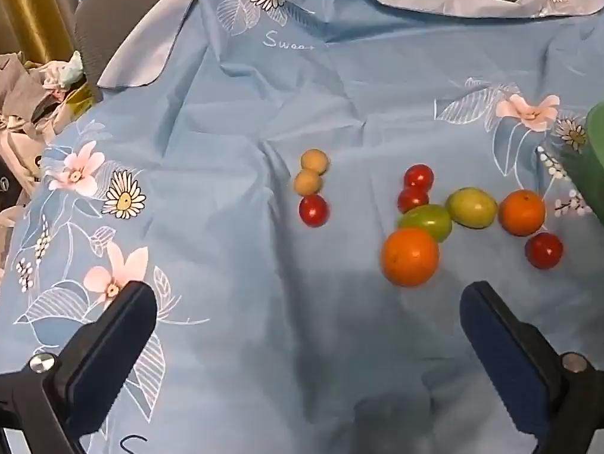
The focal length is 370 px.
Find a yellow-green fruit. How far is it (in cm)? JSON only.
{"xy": [468, 206], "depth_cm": 29.4}
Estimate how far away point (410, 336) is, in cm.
24.5
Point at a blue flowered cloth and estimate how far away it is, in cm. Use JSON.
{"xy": [303, 408], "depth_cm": 21.1}
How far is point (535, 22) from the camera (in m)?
0.576
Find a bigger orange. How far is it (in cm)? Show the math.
Location: (408, 252)
Endpoints: (380, 257), (438, 257)
Size in the image = 438 - 380 = 58 px
Actual size ≈ 4.4 cm
Depth = focal length · actual size / size in the image = 370 · 4.4 / 58 = 28.1 cm
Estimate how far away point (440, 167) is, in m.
0.364
